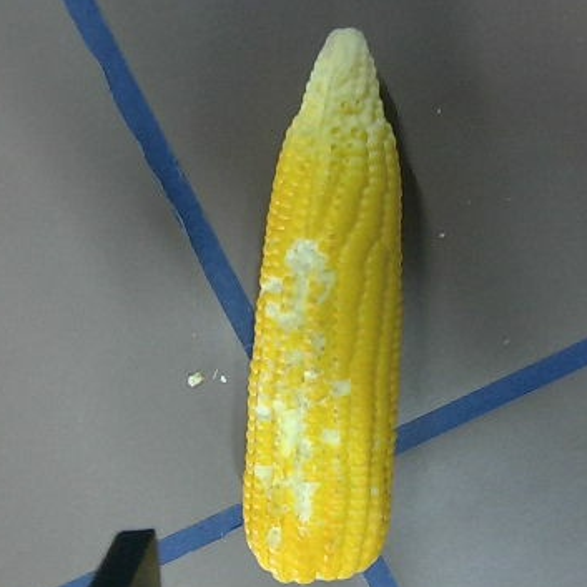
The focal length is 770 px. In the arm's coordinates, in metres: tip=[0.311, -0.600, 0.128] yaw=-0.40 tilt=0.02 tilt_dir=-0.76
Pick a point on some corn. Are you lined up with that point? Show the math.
Corn: pixel (321, 404)
Where the gripper would land: (363, 413)
Offset right in the image ≈ -0.013 m
Offset up in the image ≈ 0.003 m
Image right, in the arm's axes = (cos(yaw), sin(yaw)) = (cos(-0.40), sin(-0.40)) = (0.921, -0.389)
Image up, in the arm's axes = (-sin(yaw), cos(yaw)) = (0.389, 0.921)
Move = offset right × image right + offset up × image up = -0.013 × (0.921, -0.389) + 0.003 × (0.389, 0.921) = (-0.011, 0.008) m
New position = tip + move = (0.311, -0.600) + (-0.011, 0.008) = (0.300, -0.592) m
Distance to move = √((-0.011)² + 0.008²) = 0.014 m
Lined up (within 0.02 m)? 0.014 < 0.02, so yes
